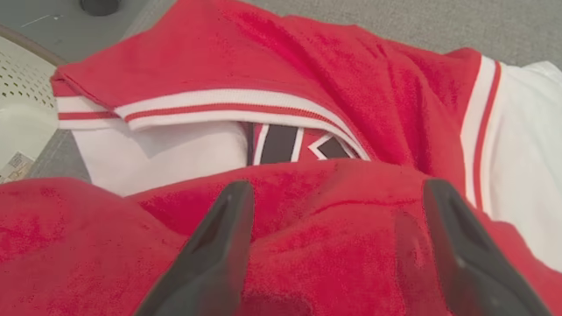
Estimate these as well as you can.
the point at (x=233, y=140) vs the point at (x=112, y=5), which is further away
Tell me briefly.
The point at (x=112, y=5), I'd say.
Depth estimate for the point at (x=440, y=124), please. I need it in m. Tell me briefly.
Approximately 0.191 metres.
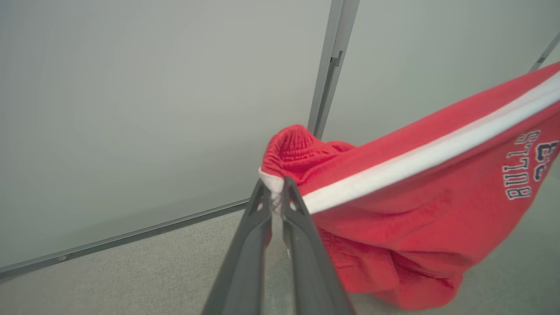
the point at (x=285, y=78) vs the point at (x=212, y=23), which is further away
Tell me briefly.
The point at (x=285, y=78), I'd say.
Depth estimate for the point at (x=511, y=266), please. I need it in m. Tell me briefly.
Approximately 0.296 metres.
